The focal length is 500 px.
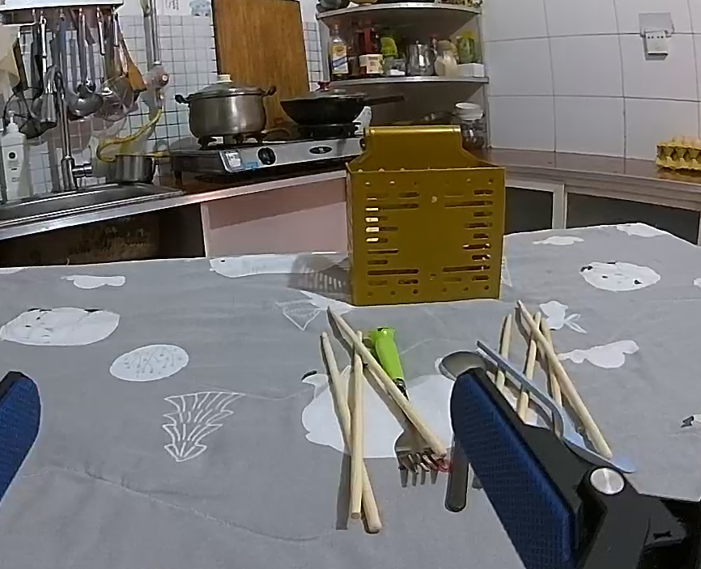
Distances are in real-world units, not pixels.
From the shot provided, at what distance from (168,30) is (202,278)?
145.2 cm

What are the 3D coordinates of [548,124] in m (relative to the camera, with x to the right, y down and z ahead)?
(0.882, -0.653, 1.971)

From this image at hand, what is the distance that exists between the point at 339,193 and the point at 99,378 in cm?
133.7

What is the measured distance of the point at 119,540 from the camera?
0.20 metres

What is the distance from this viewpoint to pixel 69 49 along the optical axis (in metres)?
1.30

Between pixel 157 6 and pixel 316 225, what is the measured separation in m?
0.99

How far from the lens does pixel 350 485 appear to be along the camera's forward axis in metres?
0.25

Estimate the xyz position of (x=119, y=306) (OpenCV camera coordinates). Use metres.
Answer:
(-0.232, 0.025, 0.469)

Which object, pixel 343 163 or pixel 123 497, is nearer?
pixel 123 497

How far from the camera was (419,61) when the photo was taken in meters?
2.02

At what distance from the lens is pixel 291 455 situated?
273 mm

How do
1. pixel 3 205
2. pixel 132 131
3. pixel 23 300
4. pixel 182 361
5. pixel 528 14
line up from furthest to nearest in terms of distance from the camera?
1. pixel 528 14
2. pixel 132 131
3. pixel 3 205
4. pixel 23 300
5. pixel 182 361

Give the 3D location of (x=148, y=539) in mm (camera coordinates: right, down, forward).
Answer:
(-87, 123, 200)

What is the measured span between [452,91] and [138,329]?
211.7 centimetres

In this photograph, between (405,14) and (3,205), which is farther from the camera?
(405,14)

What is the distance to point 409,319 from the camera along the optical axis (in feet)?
1.47

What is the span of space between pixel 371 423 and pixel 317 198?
129.4 cm

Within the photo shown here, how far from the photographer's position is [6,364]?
0.34 metres

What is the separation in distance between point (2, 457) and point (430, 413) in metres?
0.27

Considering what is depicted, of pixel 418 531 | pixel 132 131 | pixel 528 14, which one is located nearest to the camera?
pixel 418 531

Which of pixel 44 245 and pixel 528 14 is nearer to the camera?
pixel 44 245

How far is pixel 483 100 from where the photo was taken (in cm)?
216.2

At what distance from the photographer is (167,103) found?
64.08 inches
